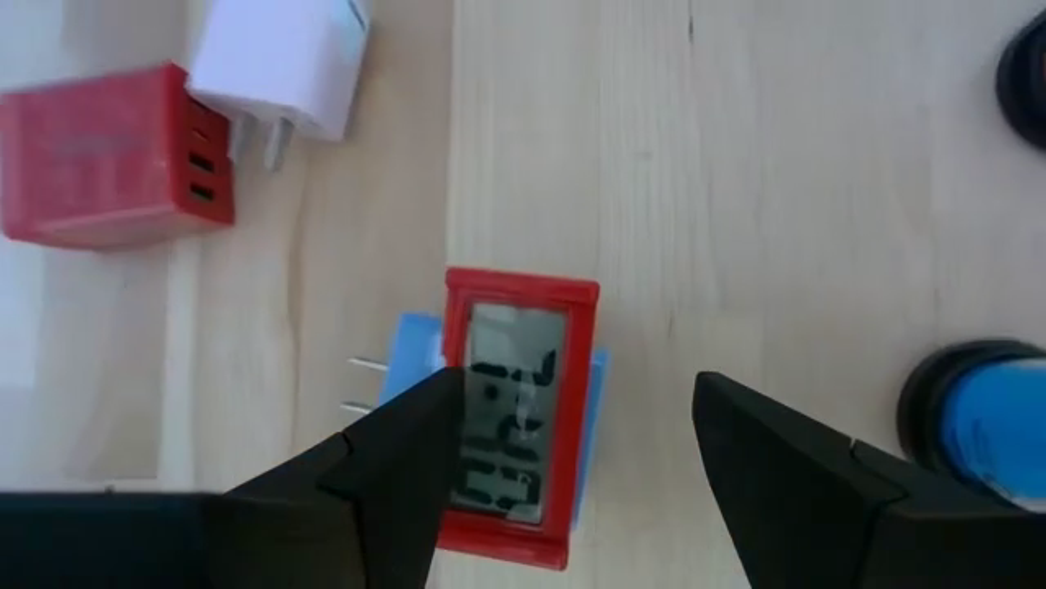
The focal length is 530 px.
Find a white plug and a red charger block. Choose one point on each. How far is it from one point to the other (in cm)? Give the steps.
White plug: pixel (280, 74), depth ~ 14.7 cm
Red charger block: pixel (113, 156), depth ~ 15.1 cm
Difference across the image ~ 5.4 cm
Depth difference = 15.1 - 14.7 = 0.4 cm
Straight-line distance = sqrt(difference across the image**2 + depth difference**2) = sqrt(5.4**2 + 0.4**2) = 5.4 cm
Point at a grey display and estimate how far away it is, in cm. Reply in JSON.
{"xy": [522, 416], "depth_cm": 11.7}
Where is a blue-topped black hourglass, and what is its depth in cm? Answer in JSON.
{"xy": [981, 429], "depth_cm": 12.9}
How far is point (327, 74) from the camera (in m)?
0.151
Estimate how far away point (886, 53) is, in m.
0.155
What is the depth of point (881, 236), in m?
0.151
